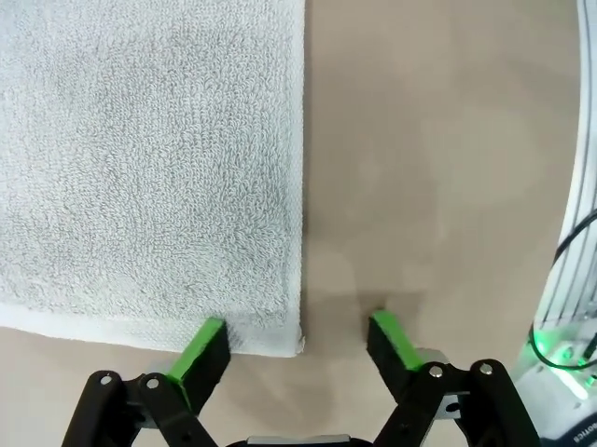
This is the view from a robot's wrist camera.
* **the point at (182,147) distance from lens:** 11.6 cm.
* **nearest to cam (the point at (202,123)|the point at (145,350)):** The point at (202,123).
* **the point at (535,233)/the point at (138,47) farther from lens:** The point at (535,233).
